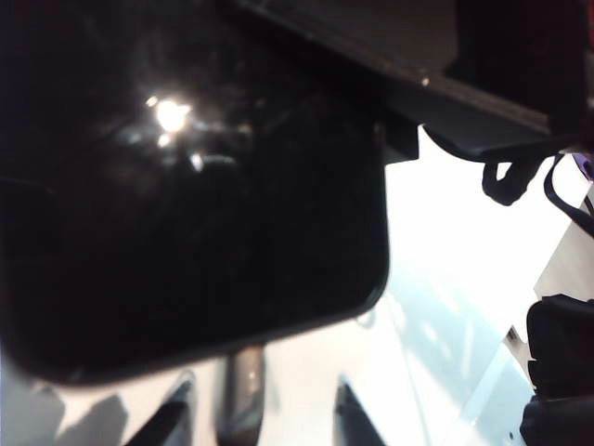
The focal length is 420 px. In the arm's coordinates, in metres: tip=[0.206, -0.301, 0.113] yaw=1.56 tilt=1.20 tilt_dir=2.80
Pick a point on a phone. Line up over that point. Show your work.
Phone: pixel (187, 186)
Where the gripper would land: (119, 429)
Gap right in the image ~ -0.035 m (as if seen from straight overhead; perspective puts the point's pixel right of the landing spot)
Gap up in the image ~ 0.027 m
Image right, in the arm's axes = (cos(yaw), sin(yaw)) = (cos(1.56), sin(1.56)) = (0.011, 1.000)
Image up, in the arm's axes = (-sin(yaw), cos(yaw)) = (-1.000, 0.011)
Move = gap right * image right + gap up * image up = -0.035 * (0.011, 1.000) + 0.027 * (-1.000, 0.011) = (-0.027, -0.035) m
Target = tip + move = (0.206, -0.301) + (-0.027, -0.035) = (0.179, -0.336) m
Distance to move = sqrt((-0.027)**2 + (-0.035)**2) = 0.044 m
Lined up before moving (within 0.02 m)? 0.044 >= 0.02, so no
